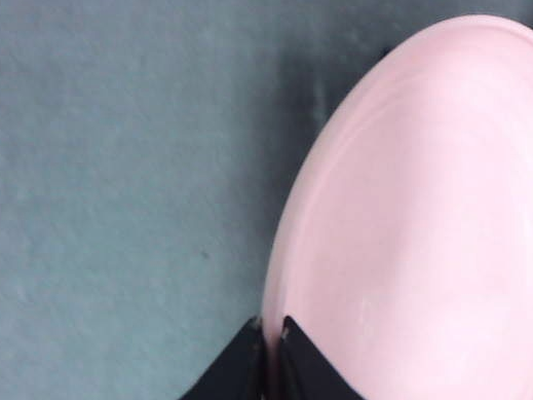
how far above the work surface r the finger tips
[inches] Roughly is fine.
9

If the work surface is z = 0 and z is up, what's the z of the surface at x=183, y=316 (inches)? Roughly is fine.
0

